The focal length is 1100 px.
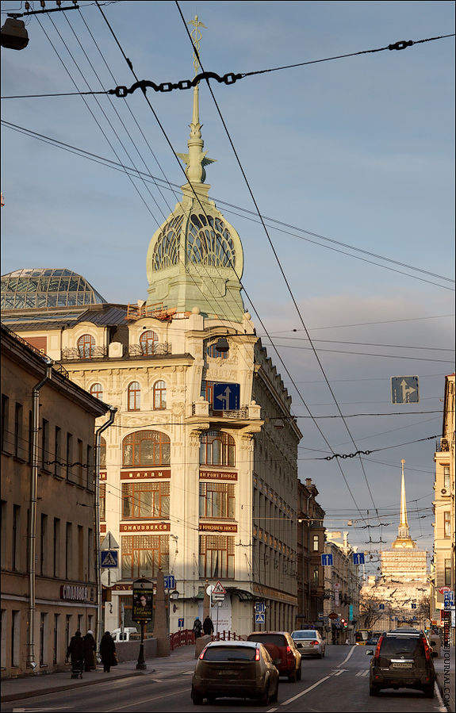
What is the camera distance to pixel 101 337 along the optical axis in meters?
76.3

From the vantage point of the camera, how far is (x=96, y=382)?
250 ft

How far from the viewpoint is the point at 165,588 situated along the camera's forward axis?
64.7 meters

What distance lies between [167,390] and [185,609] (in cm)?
1450

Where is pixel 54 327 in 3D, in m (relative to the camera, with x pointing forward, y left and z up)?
(77.31, 12.23, 2.01)

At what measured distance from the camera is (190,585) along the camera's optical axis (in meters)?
71.0

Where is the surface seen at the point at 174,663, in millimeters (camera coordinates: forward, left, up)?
(48594, 2387, -13584)

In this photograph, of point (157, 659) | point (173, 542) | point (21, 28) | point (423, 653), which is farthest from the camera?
point (173, 542)

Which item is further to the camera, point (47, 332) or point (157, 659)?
point (47, 332)

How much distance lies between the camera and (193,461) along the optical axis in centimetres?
7288

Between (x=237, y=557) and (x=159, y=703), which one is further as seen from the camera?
(x=237, y=557)

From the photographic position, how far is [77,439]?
44750mm

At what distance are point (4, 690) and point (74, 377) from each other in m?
48.2

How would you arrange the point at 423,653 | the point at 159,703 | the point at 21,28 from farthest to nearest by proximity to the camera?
the point at 423,653
the point at 159,703
the point at 21,28

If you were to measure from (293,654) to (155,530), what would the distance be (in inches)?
1490

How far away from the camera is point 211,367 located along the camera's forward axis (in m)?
74.9

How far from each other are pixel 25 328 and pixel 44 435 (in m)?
39.2

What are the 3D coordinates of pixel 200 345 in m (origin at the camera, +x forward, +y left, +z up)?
(73.75, 1.86, 0.75)

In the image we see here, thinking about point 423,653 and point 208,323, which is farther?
point 208,323

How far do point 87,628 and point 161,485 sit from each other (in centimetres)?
2891

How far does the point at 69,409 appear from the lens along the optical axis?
143ft

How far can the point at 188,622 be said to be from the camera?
7125cm

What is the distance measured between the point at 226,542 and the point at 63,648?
33.9m
